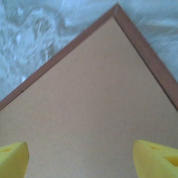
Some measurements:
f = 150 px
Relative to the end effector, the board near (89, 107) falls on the right.
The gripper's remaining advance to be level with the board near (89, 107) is 12.2 centimetres.
